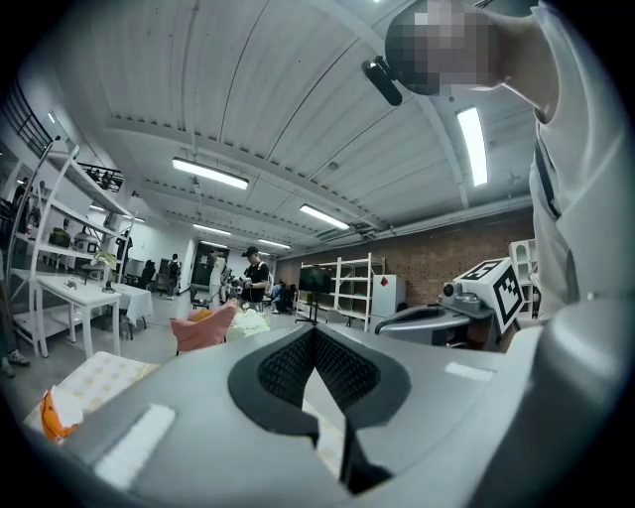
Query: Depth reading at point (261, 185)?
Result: about 276 cm
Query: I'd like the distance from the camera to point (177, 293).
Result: about 466 cm
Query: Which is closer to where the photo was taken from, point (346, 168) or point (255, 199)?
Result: point (346, 168)
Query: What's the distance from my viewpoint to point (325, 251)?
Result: about 560 cm
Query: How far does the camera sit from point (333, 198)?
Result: about 279 cm
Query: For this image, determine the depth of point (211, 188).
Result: about 286 cm
